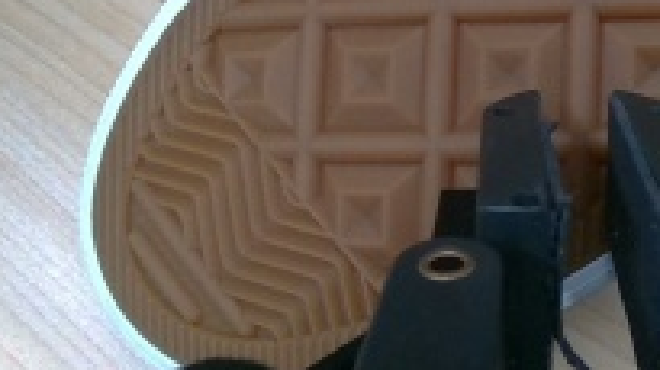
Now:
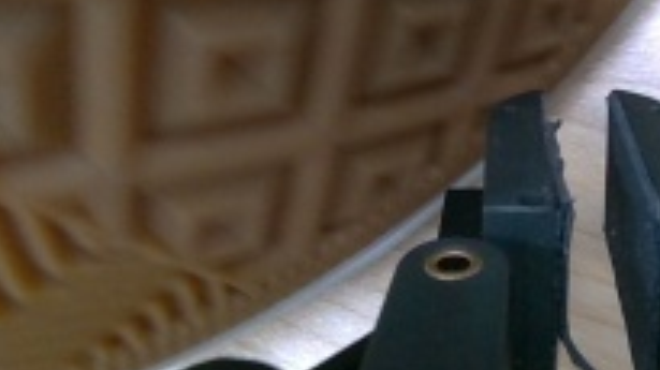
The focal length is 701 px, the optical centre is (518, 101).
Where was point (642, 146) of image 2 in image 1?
on the gripper
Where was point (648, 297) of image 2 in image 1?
on the gripper
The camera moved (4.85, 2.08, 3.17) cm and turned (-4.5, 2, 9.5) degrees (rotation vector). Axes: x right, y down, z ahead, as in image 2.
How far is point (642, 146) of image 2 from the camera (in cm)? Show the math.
Match in image 1: it moves with the camera, so can't triangulate
Depth by eye ≈ 8.7 cm
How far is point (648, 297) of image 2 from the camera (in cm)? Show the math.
Match in image 1: it moves with the camera, so can't triangulate
Depth by eye ≈ 7.8 cm
